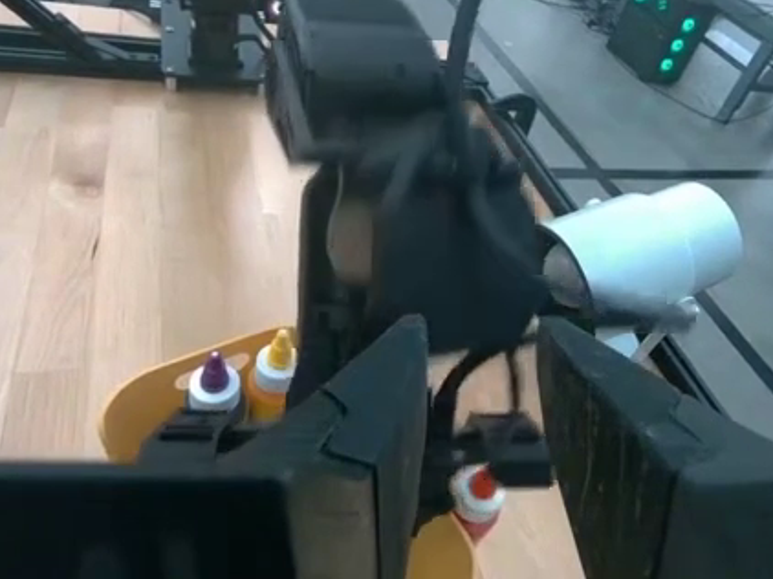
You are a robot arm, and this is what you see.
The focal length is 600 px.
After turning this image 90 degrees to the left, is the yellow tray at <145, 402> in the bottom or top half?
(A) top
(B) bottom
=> (B)
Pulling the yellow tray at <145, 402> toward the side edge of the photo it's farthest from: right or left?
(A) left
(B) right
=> (B)
